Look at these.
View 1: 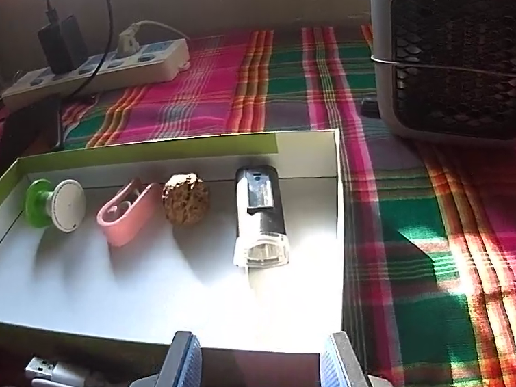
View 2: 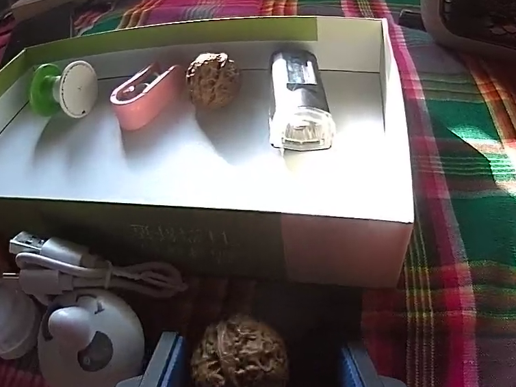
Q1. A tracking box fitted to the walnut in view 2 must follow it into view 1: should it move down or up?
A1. down

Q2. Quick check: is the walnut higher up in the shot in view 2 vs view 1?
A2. yes

